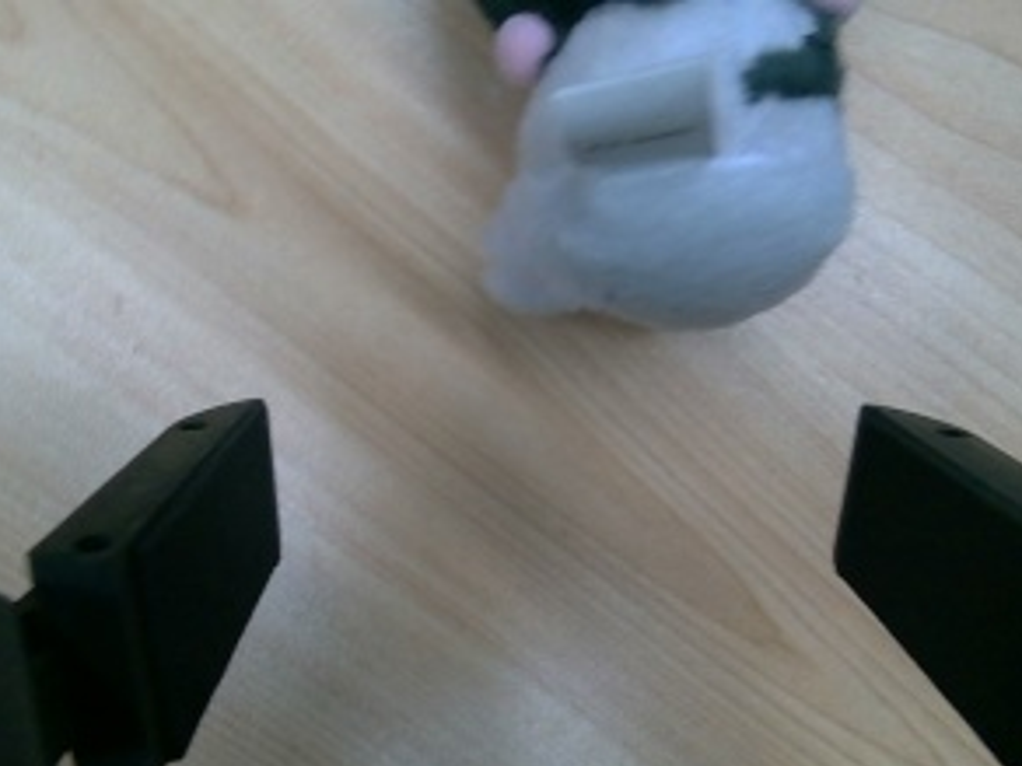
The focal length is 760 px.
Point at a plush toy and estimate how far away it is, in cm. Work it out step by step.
Pixel: (673, 166)
Edges: (516, 164), (848, 164)
Size in pixels = 848 − 516 = 332 px
Physical size ≈ 4.7 cm
Distance from the camera = focal length × physical size / size in pixels = 760 × 4.7 / 332 = 10.8 cm
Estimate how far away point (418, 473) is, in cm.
15.4
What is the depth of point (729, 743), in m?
0.17
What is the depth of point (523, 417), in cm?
15.5
